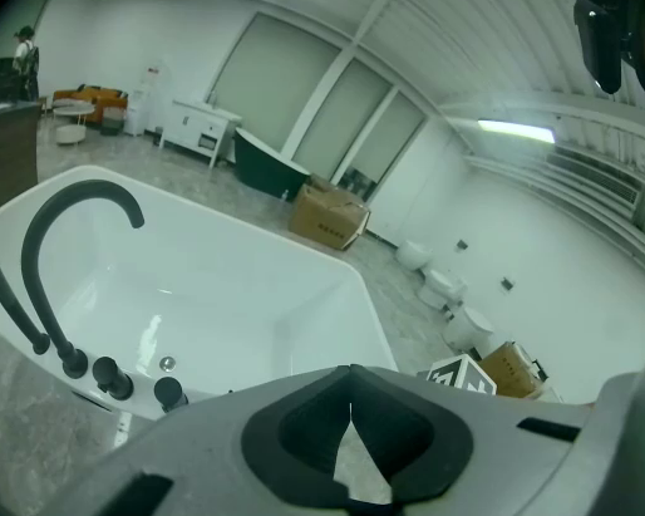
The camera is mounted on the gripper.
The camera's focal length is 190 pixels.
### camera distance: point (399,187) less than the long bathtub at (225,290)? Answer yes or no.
no

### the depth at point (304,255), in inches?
34.3 inches

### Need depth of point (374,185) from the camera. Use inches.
141.0 inches

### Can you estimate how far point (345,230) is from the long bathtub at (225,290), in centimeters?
165.5 centimeters

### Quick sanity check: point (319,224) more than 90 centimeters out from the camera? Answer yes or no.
yes

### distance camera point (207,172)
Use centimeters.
242.9 centimeters

